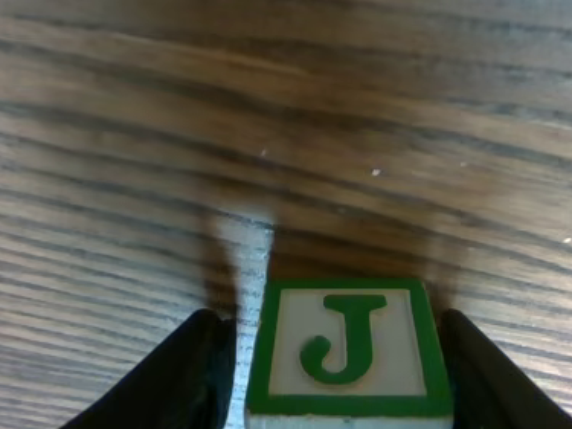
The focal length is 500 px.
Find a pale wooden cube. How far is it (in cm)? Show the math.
Position in the image: (350, 370)
Opposite edges: (253, 358), (441, 358)
Size in the image = 441 - 253 = 188 px
Physical size ≈ 2.9 cm
Distance = focal length * physical size / size in the image = 500 * 2.9 / 188 = 7.7 cm
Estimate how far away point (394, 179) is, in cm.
8.5
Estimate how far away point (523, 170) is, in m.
0.083
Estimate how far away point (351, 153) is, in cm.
8.3
